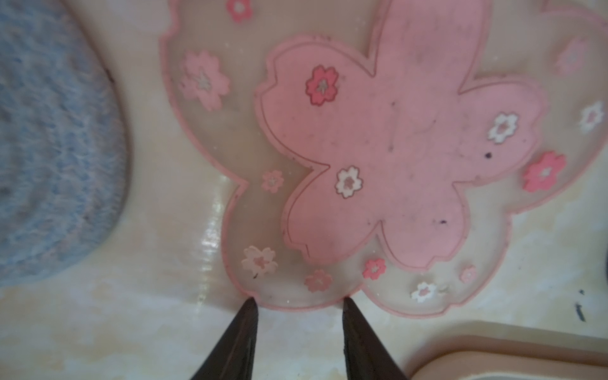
the pink flower coaster at column 378, row 157 L-R distance from jaws: right: 1.1 in
the pink flower coaster at column 378, row 157 ahead of fingertips along the tool axis: 0.4 in
TCP vertical move in camera frame for the pink flower coaster at column 378, row 157: up
